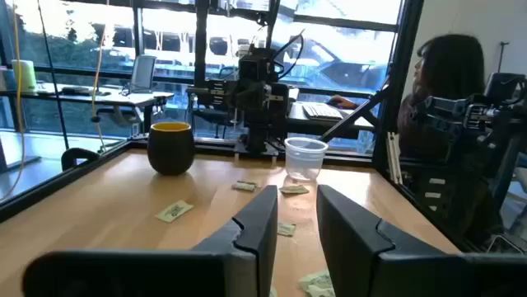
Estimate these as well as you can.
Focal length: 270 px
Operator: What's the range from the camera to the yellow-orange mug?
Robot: 0.573 metres
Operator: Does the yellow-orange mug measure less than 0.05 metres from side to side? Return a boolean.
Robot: false
